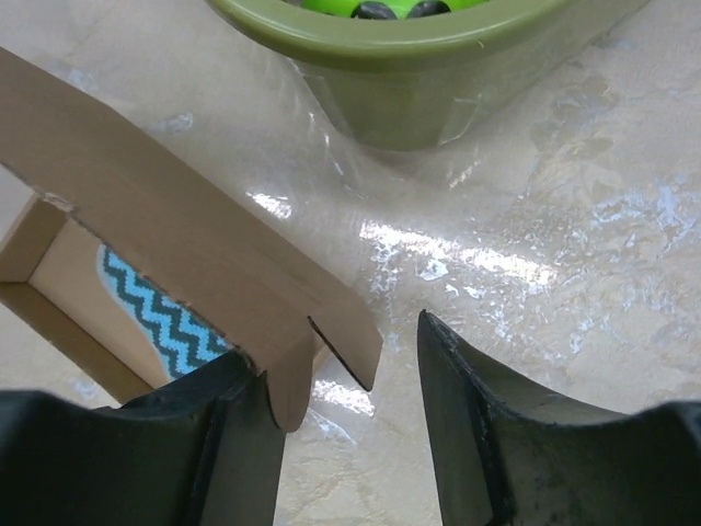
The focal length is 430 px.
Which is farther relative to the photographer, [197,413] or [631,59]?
[631,59]

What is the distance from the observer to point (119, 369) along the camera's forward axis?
0.279 metres

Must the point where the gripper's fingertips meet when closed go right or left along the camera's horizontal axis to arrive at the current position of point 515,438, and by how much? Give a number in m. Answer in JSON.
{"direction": "right", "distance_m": 0.020}

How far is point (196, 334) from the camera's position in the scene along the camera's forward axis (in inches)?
10.16

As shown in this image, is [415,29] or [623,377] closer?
[415,29]

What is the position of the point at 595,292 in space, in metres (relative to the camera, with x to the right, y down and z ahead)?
(0.142, 0.013, 0.258)

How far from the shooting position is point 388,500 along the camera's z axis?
0.267m

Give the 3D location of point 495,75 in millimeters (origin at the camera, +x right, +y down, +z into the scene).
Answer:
(54, -76, 168)

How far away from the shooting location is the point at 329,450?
27.1 cm

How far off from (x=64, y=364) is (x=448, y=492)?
29.8 cm

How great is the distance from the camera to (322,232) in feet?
0.903

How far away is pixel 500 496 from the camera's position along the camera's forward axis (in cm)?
6.4

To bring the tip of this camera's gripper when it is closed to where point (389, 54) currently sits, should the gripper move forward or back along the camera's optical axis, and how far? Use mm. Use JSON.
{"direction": "back", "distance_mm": 44}

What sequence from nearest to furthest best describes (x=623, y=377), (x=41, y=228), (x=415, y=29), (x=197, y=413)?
1. (x=197, y=413)
2. (x=415, y=29)
3. (x=623, y=377)
4. (x=41, y=228)

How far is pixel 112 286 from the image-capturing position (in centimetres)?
26.7

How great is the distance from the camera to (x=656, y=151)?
0.257 m

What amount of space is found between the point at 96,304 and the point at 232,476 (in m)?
0.268

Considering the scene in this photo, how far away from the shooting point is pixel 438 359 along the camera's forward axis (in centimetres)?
10.0

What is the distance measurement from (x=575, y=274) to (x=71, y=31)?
1.226 feet

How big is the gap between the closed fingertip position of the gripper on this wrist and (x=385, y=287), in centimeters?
12.3

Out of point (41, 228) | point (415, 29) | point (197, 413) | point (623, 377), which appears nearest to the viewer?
point (197, 413)

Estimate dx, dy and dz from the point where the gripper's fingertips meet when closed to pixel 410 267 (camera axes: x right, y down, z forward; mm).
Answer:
(33, -19, 120)

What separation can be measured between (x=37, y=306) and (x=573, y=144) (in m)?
0.357

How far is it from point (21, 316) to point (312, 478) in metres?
0.208

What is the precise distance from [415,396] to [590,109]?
20.7 centimetres

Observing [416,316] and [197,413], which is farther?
[416,316]

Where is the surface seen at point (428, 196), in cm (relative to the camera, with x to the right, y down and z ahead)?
(4.3, -4.6, 26.9)
